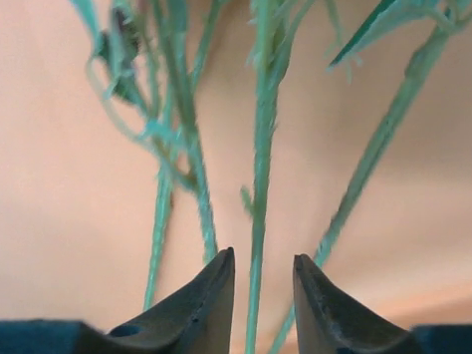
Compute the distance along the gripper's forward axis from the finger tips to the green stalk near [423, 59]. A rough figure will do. 5 centimetres
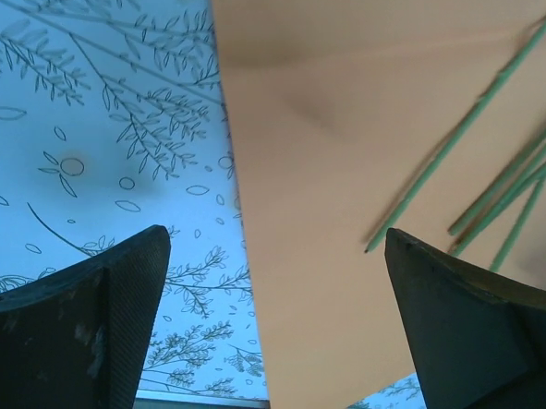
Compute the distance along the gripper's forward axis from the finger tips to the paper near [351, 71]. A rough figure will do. 8 centimetres
